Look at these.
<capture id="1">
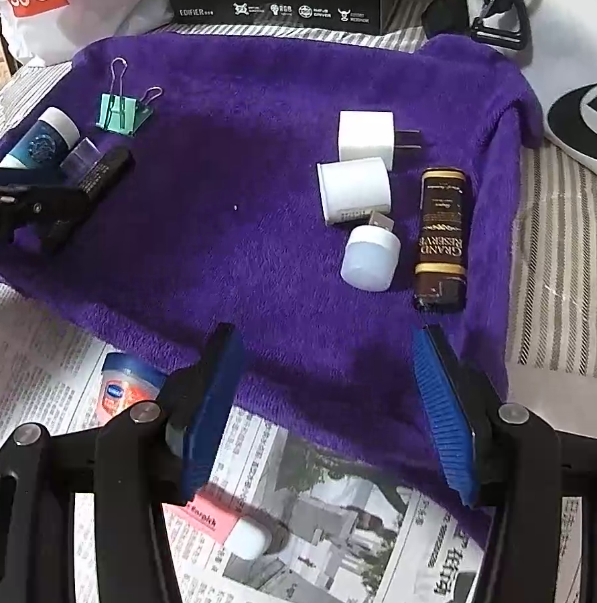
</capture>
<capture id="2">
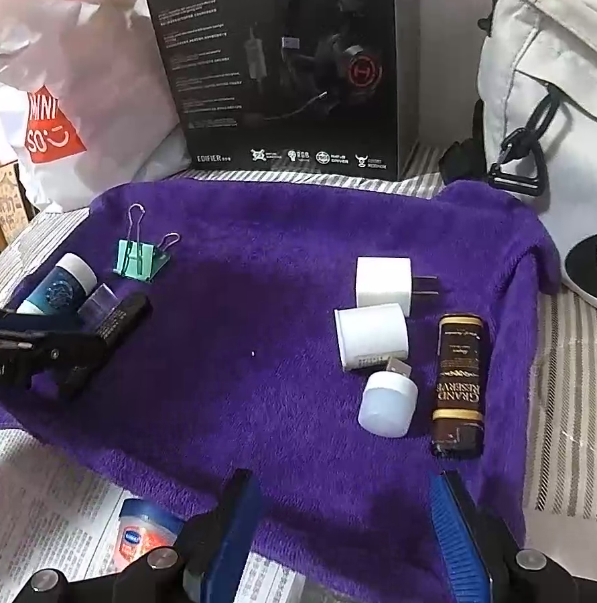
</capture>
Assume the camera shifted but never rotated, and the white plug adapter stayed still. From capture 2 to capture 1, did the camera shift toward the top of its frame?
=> no
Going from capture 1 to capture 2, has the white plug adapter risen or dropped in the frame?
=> dropped
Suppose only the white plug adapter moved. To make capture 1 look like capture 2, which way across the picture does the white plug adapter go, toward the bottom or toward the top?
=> toward the bottom
